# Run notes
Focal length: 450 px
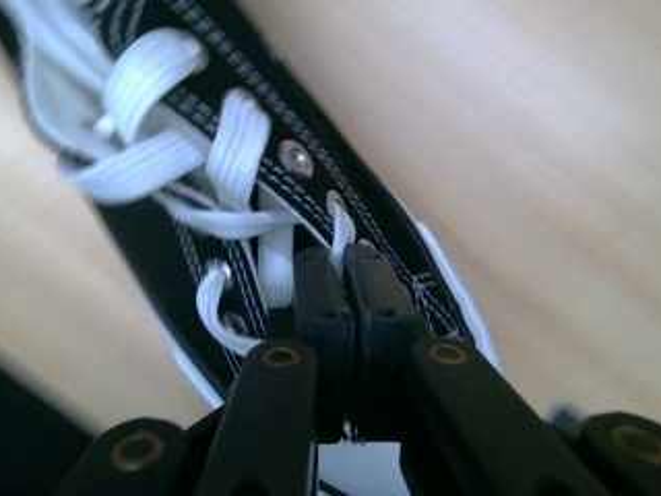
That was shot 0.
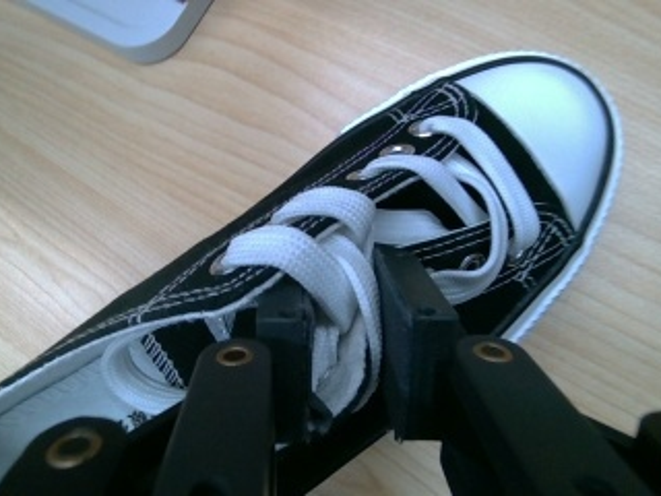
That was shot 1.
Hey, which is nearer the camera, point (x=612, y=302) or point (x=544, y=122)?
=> point (x=544, y=122)
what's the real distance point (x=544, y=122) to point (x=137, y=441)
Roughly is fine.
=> approx. 147 millimetres
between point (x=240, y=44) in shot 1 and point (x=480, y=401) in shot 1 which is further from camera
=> point (x=240, y=44) in shot 1
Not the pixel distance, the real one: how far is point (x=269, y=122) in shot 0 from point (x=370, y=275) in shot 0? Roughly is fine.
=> approx. 55 millimetres
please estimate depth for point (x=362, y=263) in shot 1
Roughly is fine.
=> approx. 99 millimetres
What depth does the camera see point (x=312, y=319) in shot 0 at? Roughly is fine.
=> approx. 80 millimetres
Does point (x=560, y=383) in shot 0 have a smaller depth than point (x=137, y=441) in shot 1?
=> no
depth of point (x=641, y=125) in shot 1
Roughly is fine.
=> approx. 183 millimetres
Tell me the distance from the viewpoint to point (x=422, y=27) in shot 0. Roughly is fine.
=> approx. 173 millimetres
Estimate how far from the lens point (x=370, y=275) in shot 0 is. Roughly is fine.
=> approx. 97 millimetres
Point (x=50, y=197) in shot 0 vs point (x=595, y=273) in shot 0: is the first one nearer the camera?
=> yes
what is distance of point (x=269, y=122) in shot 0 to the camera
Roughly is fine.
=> approx. 123 millimetres
